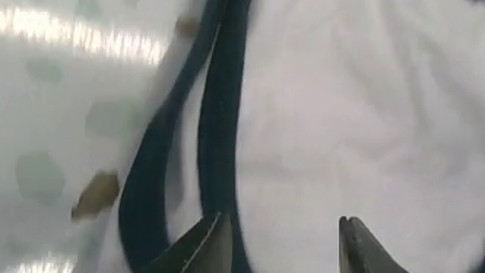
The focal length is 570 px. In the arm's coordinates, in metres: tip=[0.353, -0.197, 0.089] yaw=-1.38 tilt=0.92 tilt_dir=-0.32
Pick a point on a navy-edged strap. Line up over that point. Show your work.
Navy-edged strap: at (145, 237)
Going straight down, the gripper lands at: (178, 185)
Error right in the picture ≈ -0.013 m
Error up in the picture ≈ -0.017 m
Picture right, in the arm's axes = (cos(yaw), sin(yaw)) = (cos(-1.38), sin(-1.38)) = (0.190, -0.982)
Picture up, in the arm's axes = (-sin(yaw), cos(yaw)) = (0.982, 0.190)
Move = error right · picture right + error up · picture up = -0.013 · (0.190, -0.982) + (-0.017) · (0.982, 0.190) = (-0.019, 0.010) m
New position = tip + move = (0.353, -0.197) + (-0.019, 0.010) = (0.334, -0.187) m
Distance to move = √((-0.019)² + 0.010²) = 0.021 m
Lined up to begin with (within 0.02 m)? 0.021 ≥ 0.02, so no
